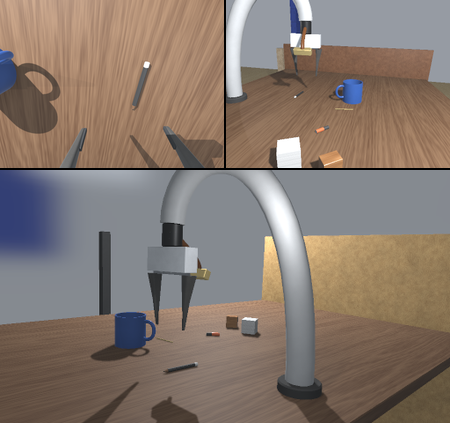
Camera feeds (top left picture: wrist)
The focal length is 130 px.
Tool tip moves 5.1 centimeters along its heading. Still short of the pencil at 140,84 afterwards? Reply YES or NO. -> YES
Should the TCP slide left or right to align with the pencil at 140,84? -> right
